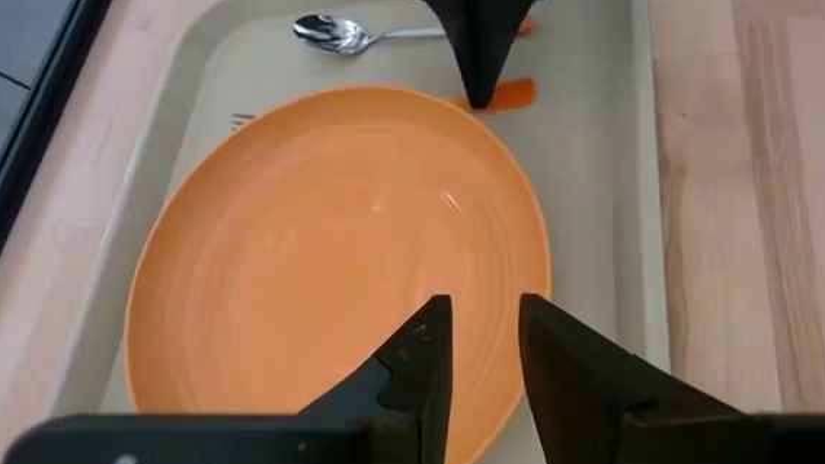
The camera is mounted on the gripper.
Q1. Tell me whether the spoon is left or right of the end effector. Tell me briefly.
A1. Left, no doubt.

Q2. Tell me whether the plate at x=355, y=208 is left or right of the end effector. Tell me briefly.
A2. Left, no doubt.

Q3. Tell me whether the tray at x=578, y=138 is left or right of the end effector. Tell me briefly.
A3. Right, no doubt.

Q4. How much further along its pointing direction must the tool tip go to reach the level of the plate in inches? Tell me briefly.
A4. About 7.8 in along the axis.

Q5. Is the gripper going to be short of the tray at x=578, y=138 even after moving 20 in in the direction it points?
A5. no

